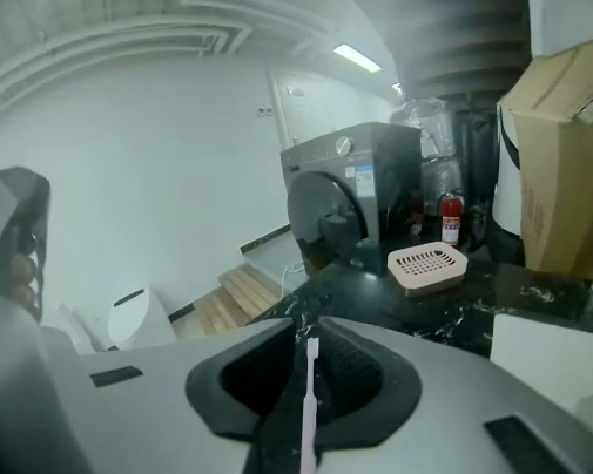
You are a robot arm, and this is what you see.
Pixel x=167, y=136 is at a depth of 51.3 inches.
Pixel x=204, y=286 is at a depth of 69.4 inches.
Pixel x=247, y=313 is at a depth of 53.2 inches.
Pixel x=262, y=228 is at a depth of 81.3 inches.
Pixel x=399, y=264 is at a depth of 10.6 inches.
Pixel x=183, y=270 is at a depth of 63.5 inches.
